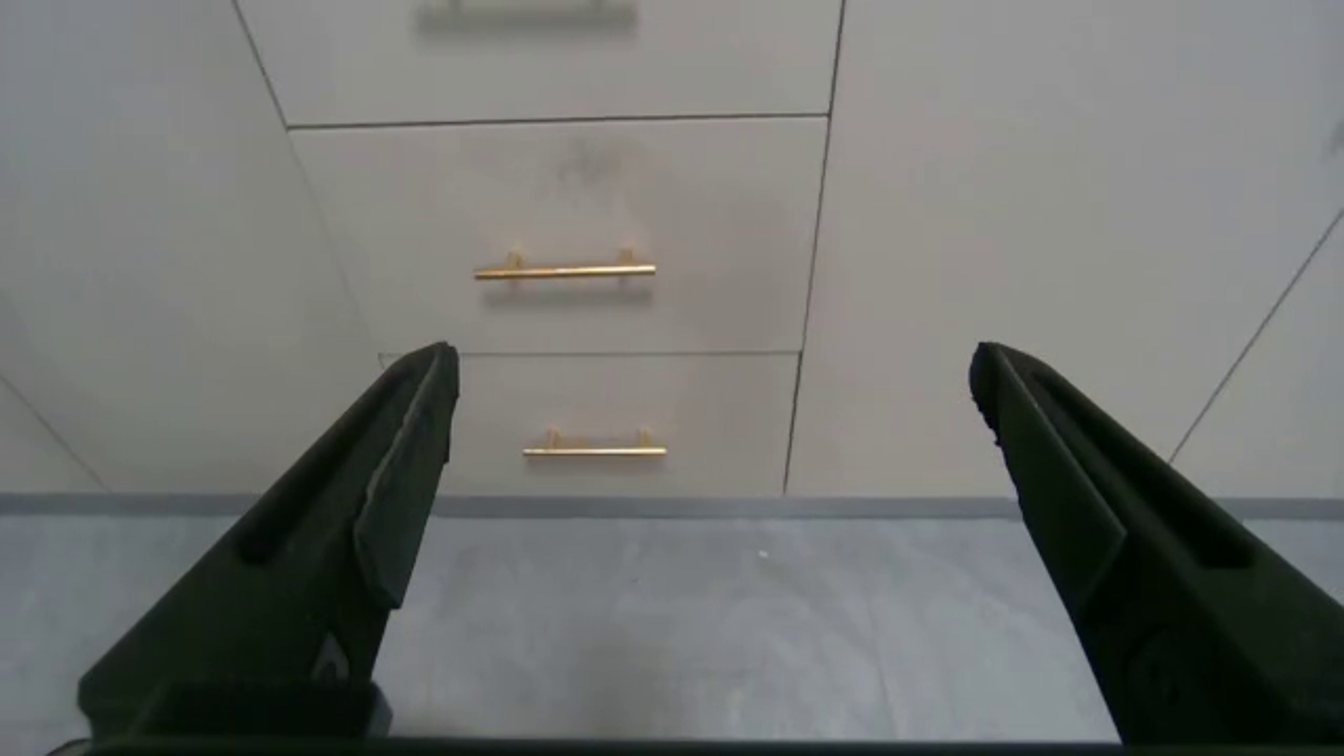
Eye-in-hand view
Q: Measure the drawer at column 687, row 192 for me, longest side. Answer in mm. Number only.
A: 416
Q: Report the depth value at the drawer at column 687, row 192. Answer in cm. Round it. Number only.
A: 56
